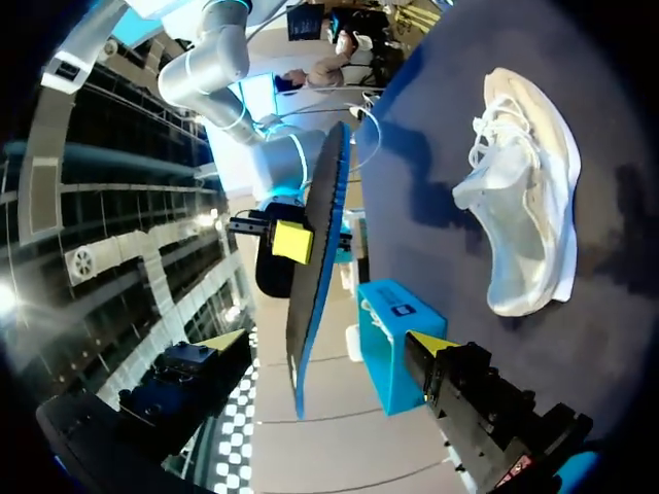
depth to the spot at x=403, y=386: 0.45 m.
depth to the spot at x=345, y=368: 2.20 m.
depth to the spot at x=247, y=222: 0.21 m.
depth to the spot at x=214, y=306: 5.61 m.
